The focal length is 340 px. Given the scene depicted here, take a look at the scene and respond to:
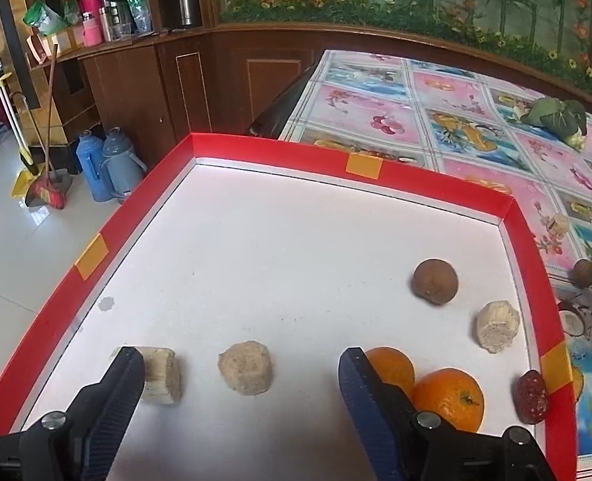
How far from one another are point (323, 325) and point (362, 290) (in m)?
0.03

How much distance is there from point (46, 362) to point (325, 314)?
0.475ft

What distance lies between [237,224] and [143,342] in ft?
0.32

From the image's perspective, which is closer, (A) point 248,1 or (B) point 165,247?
(B) point 165,247

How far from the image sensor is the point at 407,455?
6.5cm

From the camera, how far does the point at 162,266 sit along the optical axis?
185 mm

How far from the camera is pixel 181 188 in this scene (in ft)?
0.79

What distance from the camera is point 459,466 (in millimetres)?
58

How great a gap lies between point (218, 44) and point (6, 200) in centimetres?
167.8

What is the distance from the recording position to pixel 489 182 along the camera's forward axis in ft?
0.97

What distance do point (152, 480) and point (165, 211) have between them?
0.559 feet

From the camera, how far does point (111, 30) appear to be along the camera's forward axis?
121.8 cm

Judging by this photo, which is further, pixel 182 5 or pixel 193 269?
pixel 182 5

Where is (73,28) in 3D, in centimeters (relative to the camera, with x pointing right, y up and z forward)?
(-106.0, 111.7, 119.8)

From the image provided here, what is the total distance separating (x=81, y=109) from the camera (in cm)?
161.5

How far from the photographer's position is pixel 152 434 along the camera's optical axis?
0.12m

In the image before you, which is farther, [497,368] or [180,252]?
[180,252]

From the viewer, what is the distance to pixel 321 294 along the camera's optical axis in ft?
0.59

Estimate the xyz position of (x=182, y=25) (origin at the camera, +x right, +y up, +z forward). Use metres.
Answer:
(-0.467, 0.987, 1.253)

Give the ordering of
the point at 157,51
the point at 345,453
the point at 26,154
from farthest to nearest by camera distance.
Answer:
the point at 26,154
the point at 157,51
the point at 345,453

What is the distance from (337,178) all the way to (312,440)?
0.600 feet

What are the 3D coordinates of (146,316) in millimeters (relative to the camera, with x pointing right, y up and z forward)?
(-77, -39, 160)

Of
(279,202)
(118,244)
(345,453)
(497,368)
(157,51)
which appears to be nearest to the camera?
(345,453)
